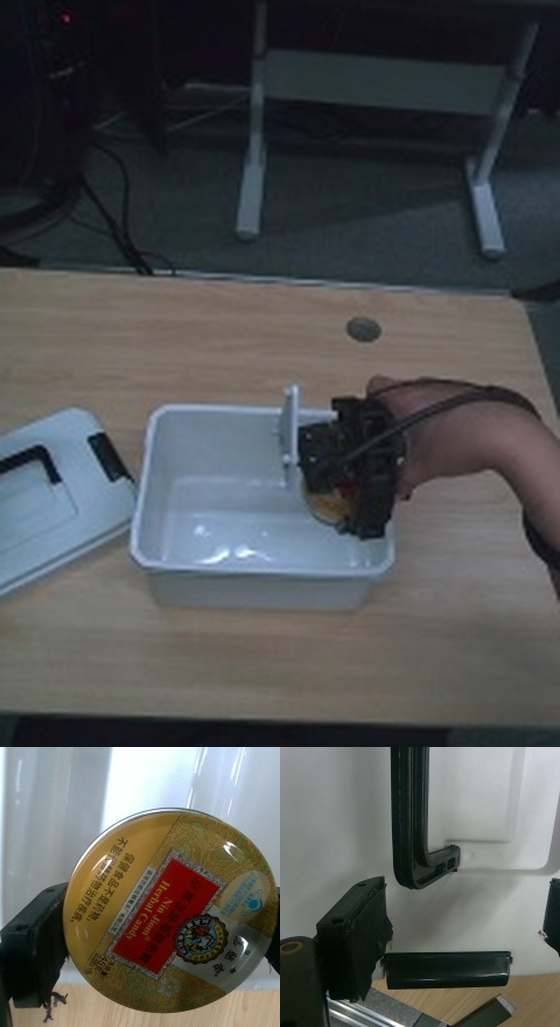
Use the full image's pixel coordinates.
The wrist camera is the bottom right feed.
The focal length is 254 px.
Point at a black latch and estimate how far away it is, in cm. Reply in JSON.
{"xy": [444, 970], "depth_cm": 14.2}
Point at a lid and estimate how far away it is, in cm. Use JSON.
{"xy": [330, 822], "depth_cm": 11.8}
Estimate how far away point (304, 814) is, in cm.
11.6
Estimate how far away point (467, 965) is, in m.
0.14
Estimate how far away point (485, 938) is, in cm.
14.3
